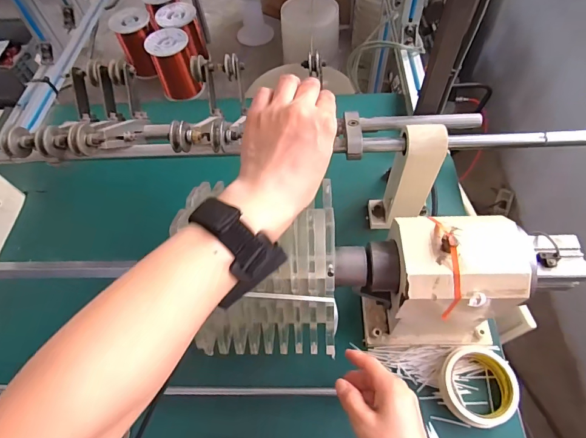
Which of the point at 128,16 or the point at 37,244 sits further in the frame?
the point at 128,16

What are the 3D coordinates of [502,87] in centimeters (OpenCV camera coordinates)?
(99.5, -62.6, 172.3)

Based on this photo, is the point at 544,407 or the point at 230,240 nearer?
the point at 230,240

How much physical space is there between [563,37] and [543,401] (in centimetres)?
136.4

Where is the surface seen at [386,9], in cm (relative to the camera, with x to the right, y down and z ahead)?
(26.3, -59.1, 101.8)

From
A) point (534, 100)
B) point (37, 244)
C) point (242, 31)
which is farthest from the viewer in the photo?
point (242, 31)

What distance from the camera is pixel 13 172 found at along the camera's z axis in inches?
29.62

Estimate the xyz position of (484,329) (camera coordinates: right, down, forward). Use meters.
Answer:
(0.280, 0.162, 0.545)

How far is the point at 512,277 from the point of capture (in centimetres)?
39.8

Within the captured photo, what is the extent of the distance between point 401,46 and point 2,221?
912 millimetres

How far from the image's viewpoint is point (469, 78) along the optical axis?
1937mm

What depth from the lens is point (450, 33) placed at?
1.424 ft

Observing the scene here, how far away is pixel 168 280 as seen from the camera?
0.23 m

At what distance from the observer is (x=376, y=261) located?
43.0 cm

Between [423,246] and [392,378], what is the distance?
14.7cm

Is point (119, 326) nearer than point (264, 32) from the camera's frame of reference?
Yes

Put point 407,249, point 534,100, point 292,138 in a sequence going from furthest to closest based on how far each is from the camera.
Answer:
point 534,100 > point 407,249 > point 292,138

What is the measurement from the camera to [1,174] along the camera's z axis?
73.5 cm

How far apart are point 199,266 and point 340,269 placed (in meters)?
0.24

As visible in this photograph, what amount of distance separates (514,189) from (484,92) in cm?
50.2

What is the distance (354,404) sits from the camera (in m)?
0.34

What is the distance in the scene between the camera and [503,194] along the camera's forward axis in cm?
161.8

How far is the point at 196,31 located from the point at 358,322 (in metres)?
2.04
